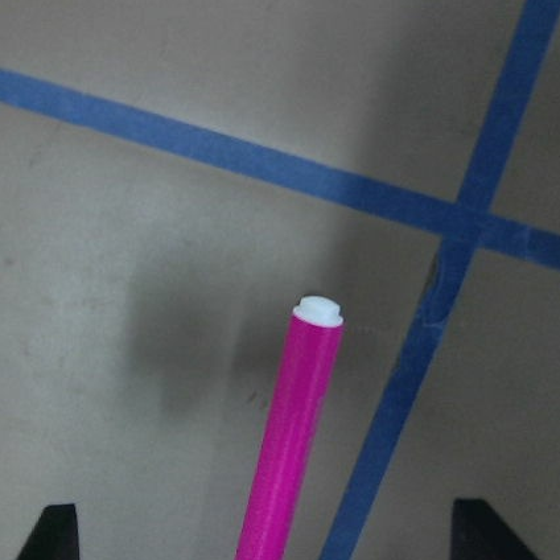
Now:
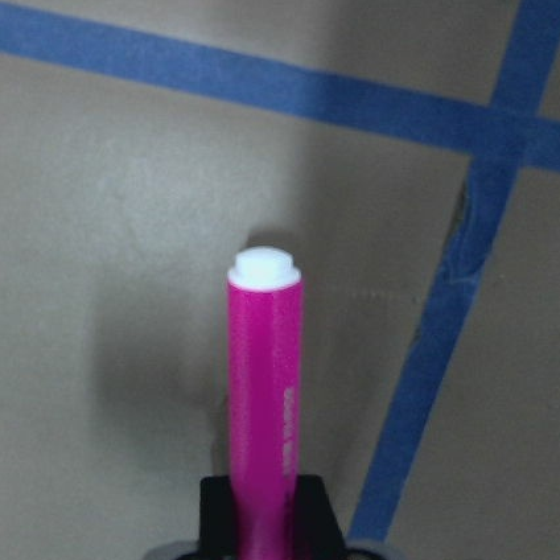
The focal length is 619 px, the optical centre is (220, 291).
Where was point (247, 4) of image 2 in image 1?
[292, 121]
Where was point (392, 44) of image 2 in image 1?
[390, 156]
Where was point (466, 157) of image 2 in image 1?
[438, 238]
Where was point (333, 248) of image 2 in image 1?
[339, 294]
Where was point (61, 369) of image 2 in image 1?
[129, 366]
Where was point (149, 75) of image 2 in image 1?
[220, 162]
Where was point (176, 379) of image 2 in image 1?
[214, 382]
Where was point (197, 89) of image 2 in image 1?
[252, 174]
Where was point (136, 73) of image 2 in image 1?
[211, 159]
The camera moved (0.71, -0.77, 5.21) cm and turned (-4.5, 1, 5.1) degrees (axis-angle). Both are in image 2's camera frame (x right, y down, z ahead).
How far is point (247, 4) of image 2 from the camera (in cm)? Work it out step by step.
In image 1: (292, 121)
Lens distortion: small
Without the rotation = (292, 121) rotated by (4.5, -1, -5.1) degrees = (265, 62)
Parallax in y = 62 - 4 = 58 px
Pixels from centre = 62 - 291 = -229 px
Depth = (focal length · move down - pixels from centre · move ahead) / parallax = (619 · (-0.77) - (-229) · 5.21) / 58 = (-476.63 - (-1193.09)) / 58 = 716.46 / 58 = 12.4 cm
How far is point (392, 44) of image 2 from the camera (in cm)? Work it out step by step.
In image 1: (390, 156)
Lens distortion: small
Without the rotation = (390, 156) rotated by (4.5, -1, -5.1) degrees = (367, 90)
Parallax in y = 90 - 44 = 46 px
Pixels from centre = 90 - 291 = -201 px
Depth = (focal length · move down - pixels from centre · move ahead) / parallax = (619 · (-0.77) - (-201) · 5.21) / 46 = (-476.63 - (-1047.21)) / 46 = 570.58 / 46 = 12.4 cm
